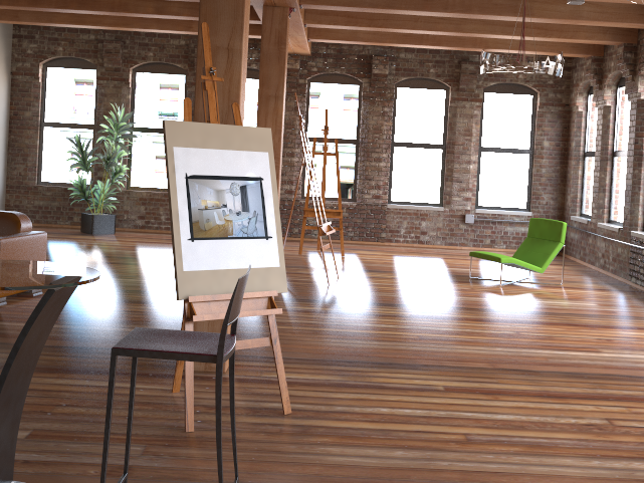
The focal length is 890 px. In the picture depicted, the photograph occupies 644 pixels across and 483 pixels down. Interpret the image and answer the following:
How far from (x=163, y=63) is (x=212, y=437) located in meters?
11.3

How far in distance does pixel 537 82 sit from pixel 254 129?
10.6m

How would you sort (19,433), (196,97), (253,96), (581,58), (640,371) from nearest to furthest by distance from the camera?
(19,433)
(196,97)
(640,371)
(581,58)
(253,96)

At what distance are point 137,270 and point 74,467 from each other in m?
6.41

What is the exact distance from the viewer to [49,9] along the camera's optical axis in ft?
37.6

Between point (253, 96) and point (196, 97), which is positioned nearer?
point (196, 97)

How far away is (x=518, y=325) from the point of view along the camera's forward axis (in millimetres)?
8014

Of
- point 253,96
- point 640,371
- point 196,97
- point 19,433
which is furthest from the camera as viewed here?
point 253,96

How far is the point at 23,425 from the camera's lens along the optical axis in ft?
14.9

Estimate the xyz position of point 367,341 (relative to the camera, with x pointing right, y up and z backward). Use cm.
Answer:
(35, -78, -698)

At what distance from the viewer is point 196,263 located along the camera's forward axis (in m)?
4.70

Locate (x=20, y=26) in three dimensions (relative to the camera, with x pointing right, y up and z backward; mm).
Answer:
(-4985, 3559, -14688)

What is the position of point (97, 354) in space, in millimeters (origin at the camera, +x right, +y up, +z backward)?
(-1503, -757, -6113)

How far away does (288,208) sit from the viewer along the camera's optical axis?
14932 mm

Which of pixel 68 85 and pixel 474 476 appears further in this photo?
pixel 68 85

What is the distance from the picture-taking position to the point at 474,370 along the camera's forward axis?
6215 mm

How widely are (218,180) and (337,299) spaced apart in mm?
4252

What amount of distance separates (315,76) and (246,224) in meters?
10.3

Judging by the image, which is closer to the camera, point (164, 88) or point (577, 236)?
point (577, 236)

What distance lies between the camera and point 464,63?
14449 millimetres

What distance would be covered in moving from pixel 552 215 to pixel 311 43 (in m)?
4.96

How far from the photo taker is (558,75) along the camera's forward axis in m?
8.32

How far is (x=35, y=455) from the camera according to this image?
4.14 metres
